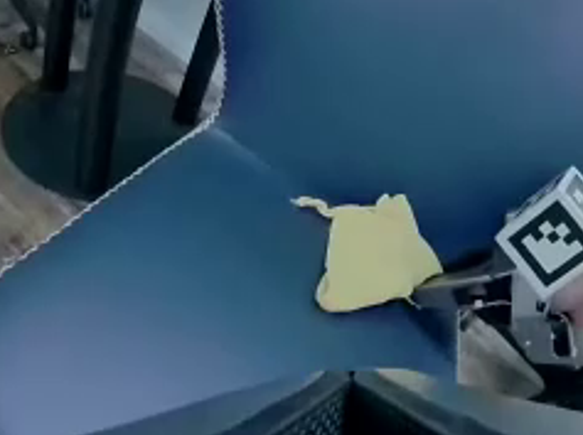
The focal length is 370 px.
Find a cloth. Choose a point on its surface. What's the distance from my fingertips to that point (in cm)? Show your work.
Where the fingertips would meet: at (367, 362), depth ≈ 11.0 cm
Cloth: at (380, 256), depth ≈ 38.2 cm
Ahead = object depth - fingertip depth = 38.2 - 11.0 = 27.2 cm
Right of the fingertips ≈ 3.1 cm
Down from the fingertips ≈ 1.5 cm
Distance = √(ahead² + right² + down²) = √(27.2² + 3.1² + 1.5²) = 27.4 cm
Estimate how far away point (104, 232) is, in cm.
27.2
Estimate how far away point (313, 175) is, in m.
0.424
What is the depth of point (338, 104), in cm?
37.6
